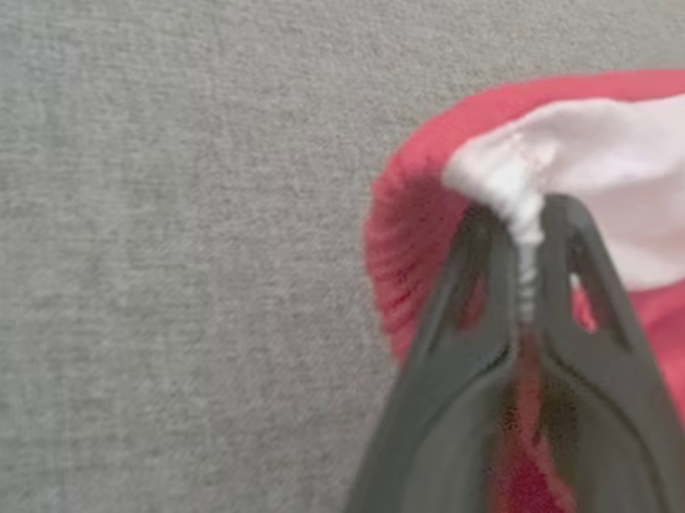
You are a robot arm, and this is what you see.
- Could you estimate how far the point at (34, 340) is from the camera?
- 128 mm
- What depth does the camera see the point at (176, 247) at?
- 144 mm
- Estimate the real-world distance between the point at (121, 473) and the point at (176, 247).
- 36 mm
- Find the distance between the point at (678, 231) and the camera.
- 127 mm
- Depth of the point at (317, 331) minus depth of the point at (0, 375)?
- 21 mm
- Which one's nearer, the point at (121, 473) or the point at (83, 84)?
- The point at (121, 473)
